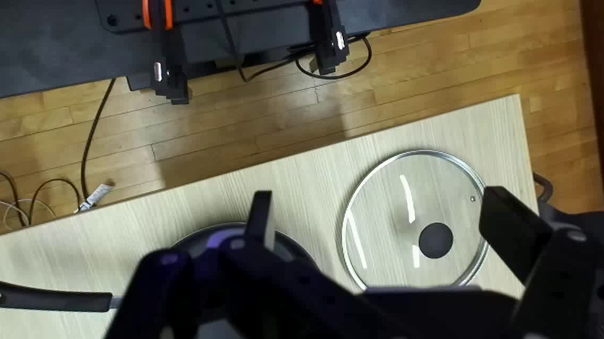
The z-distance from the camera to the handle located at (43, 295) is 0.482 meters.
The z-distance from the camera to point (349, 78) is 1.313 meters.
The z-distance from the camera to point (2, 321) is 0.555 meters.
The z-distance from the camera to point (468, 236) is 0.688 meters.
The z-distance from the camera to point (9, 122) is 1.161 meters.
